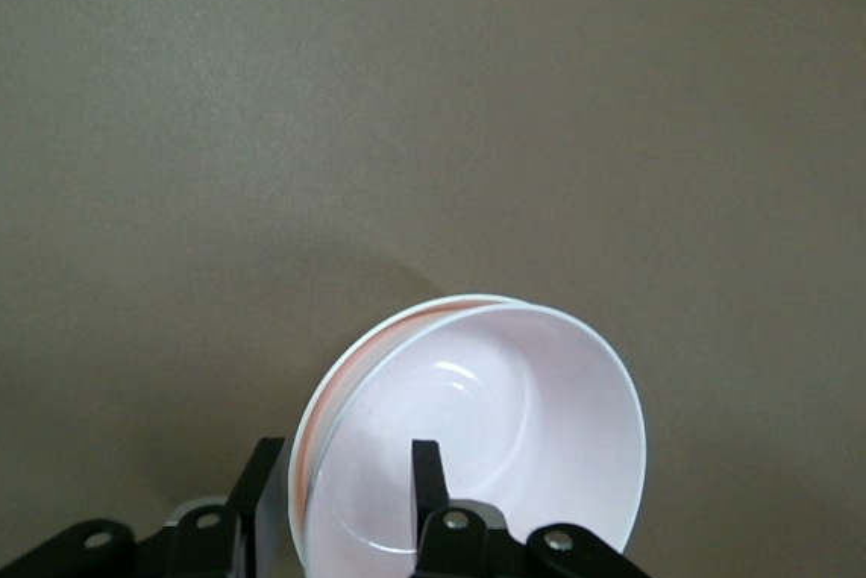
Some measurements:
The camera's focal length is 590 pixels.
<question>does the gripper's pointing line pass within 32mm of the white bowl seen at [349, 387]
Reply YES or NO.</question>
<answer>YES.</answer>
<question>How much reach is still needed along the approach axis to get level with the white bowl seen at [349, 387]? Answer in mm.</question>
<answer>13mm.</answer>
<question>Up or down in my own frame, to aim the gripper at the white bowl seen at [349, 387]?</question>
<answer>Up.</answer>
